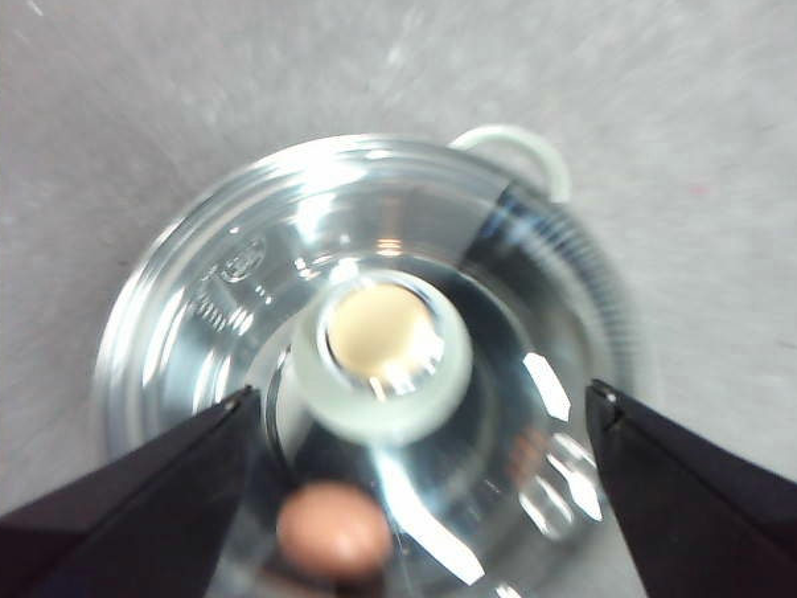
fingertip-to-knob located at (x=383, y=357) distance: 8.3 centimetres
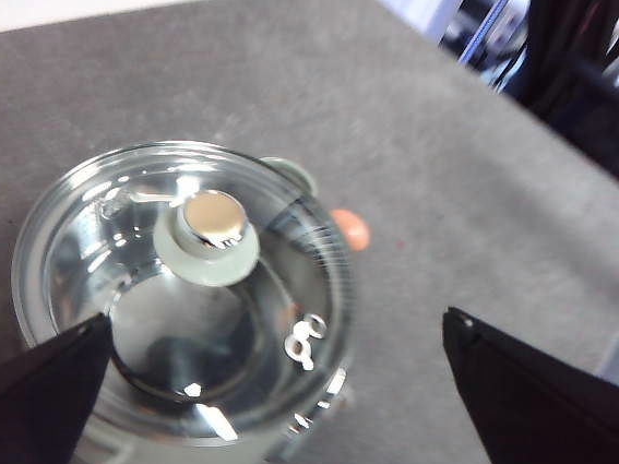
fingertip-to-knob located at (x=210, y=236) distance: 17.7 centimetres
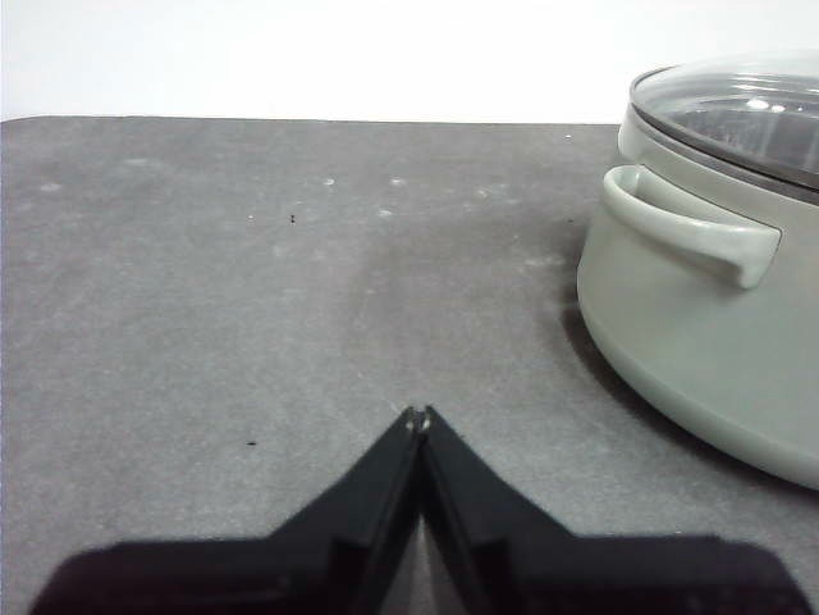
fingertip-to-pot located at (x=705, y=309) distance: 15.6 centimetres
